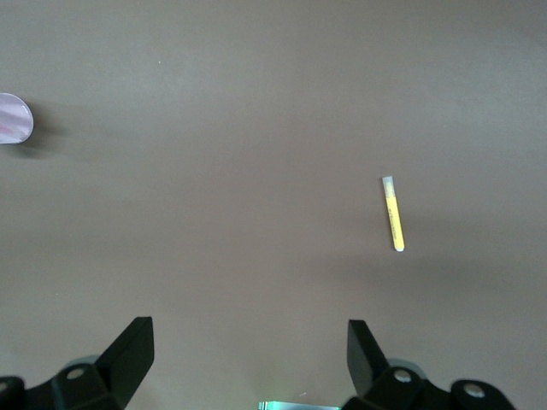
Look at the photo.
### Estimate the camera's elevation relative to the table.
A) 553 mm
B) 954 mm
A

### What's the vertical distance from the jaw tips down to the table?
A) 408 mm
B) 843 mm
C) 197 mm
A

